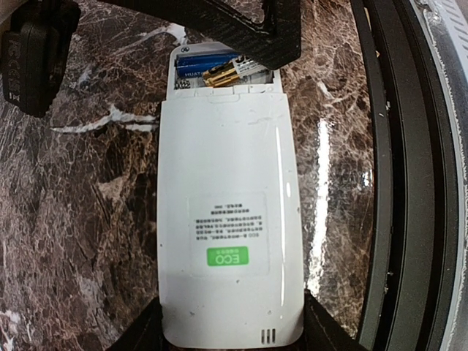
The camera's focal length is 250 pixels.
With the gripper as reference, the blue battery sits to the left.
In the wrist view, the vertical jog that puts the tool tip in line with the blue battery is 9.0 centimetres up.
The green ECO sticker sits 2.7 centimetres from the gripper's fingertips.
